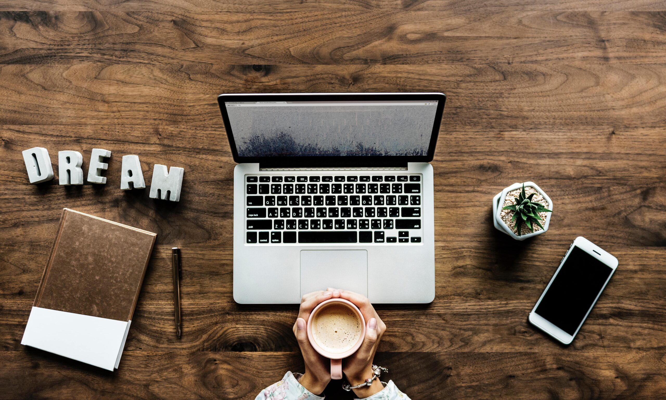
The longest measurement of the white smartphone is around 155 mm.
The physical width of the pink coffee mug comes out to 79 mm.
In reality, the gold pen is 11 mm wide.
